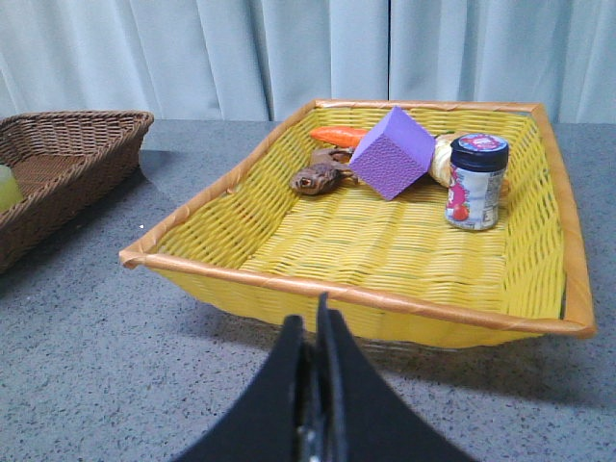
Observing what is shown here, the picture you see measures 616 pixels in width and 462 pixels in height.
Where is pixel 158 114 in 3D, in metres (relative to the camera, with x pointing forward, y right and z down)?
(0.839, -0.258, -0.187)

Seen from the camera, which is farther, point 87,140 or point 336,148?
point 87,140

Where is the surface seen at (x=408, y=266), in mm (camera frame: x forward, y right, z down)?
(403, 88, 39)

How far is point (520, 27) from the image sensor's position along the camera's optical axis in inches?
24.82

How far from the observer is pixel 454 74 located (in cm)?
68.2

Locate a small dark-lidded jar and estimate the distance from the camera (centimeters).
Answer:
[475,182], 41.5 centimeters

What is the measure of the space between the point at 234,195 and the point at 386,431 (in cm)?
39.0

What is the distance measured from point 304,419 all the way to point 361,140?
1.514 feet

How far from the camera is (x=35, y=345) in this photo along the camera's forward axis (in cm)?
37.2

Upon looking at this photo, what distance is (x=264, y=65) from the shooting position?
0.749m

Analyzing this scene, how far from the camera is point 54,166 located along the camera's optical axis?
66.3cm

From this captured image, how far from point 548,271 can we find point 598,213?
0.212m

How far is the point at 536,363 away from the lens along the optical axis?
1.042 ft

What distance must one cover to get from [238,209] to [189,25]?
425mm

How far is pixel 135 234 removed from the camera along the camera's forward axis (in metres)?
0.504

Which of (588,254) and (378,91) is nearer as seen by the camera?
(588,254)

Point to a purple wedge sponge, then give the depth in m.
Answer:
(393, 152), 0.463 m

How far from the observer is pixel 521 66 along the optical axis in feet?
2.165

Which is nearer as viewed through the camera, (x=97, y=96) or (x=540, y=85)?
(x=540, y=85)
